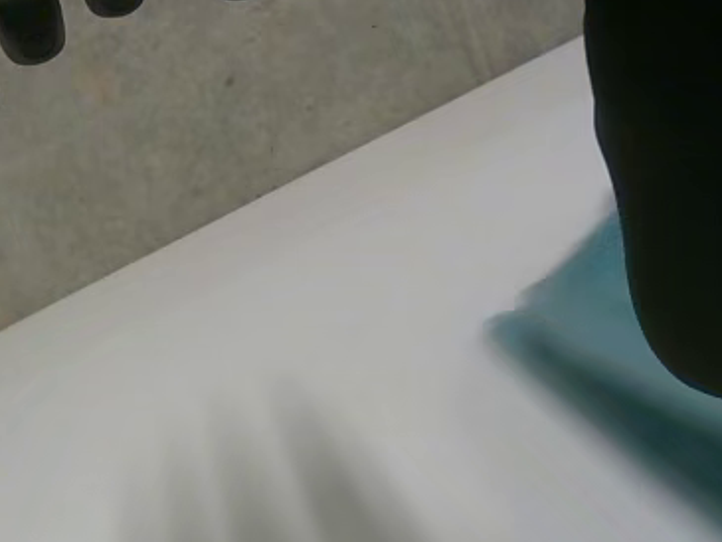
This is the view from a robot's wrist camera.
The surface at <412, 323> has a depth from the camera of 384mm.
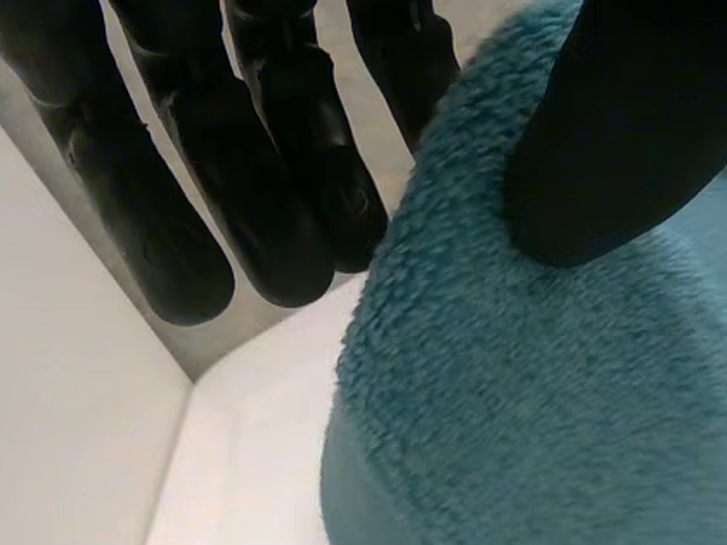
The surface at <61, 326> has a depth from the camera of 508mm.
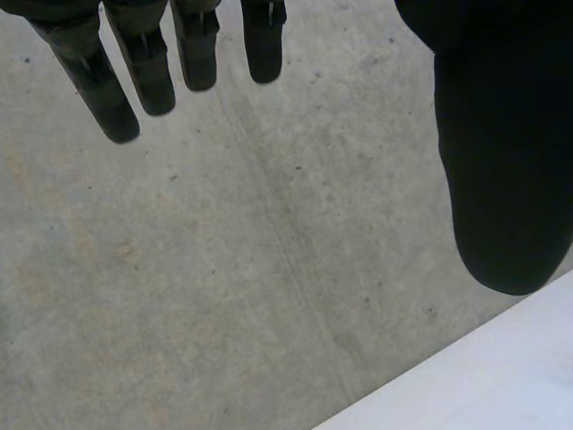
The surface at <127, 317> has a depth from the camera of 621mm.
